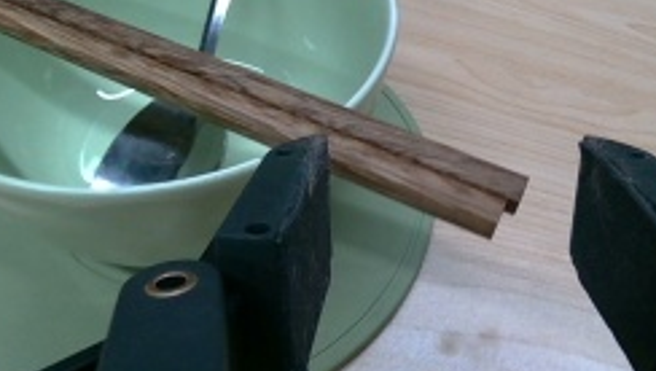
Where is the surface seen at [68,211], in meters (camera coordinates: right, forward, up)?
(-0.048, 0.118, -0.005)

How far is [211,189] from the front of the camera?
4.59 inches

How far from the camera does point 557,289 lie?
17.7 centimetres

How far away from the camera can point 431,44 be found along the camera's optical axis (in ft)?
0.820

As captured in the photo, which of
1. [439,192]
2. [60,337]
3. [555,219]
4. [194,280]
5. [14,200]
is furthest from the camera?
[555,219]

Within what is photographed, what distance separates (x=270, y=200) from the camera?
0.260ft

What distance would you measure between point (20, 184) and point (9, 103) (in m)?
0.077

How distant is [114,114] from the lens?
0.668ft

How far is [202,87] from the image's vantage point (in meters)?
0.121

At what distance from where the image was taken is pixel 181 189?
0.114 m

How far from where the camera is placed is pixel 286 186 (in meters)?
0.082

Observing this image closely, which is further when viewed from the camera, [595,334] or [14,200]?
[595,334]

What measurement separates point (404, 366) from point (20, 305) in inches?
4.20

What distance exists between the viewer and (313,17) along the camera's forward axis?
19.3cm

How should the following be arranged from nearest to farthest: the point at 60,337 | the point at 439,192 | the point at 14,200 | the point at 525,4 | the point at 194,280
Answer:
the point at 194,280 < the point at 439,192 < the point at 14,200 < the point at 60,337 < the point at 525,4

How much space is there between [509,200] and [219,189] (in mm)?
57

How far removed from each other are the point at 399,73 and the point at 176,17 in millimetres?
87

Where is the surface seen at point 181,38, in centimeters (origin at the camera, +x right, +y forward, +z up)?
(-5.0, 21.1, 5.1)

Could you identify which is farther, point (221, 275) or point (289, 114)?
point (289, 114)

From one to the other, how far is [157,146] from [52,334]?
0.186 feet

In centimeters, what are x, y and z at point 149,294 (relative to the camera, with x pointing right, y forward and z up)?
(-2.0, 6.9, -1.2)

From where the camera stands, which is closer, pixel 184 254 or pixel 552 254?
pixel 184 254

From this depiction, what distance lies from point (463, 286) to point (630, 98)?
0.394ft
